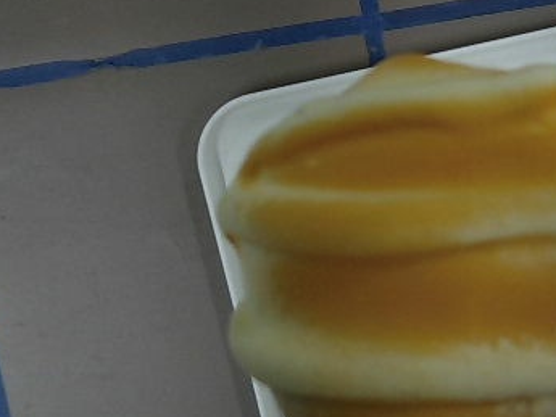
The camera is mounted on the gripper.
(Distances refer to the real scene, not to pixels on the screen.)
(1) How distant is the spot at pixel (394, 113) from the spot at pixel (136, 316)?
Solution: approx. 13.4 in
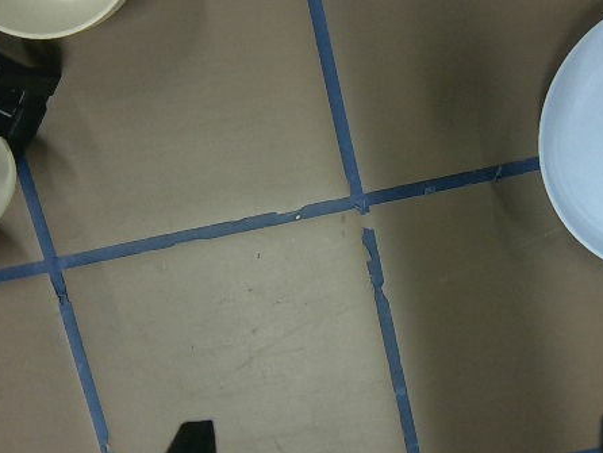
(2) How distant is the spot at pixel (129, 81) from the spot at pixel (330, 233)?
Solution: approx. 7.3 in
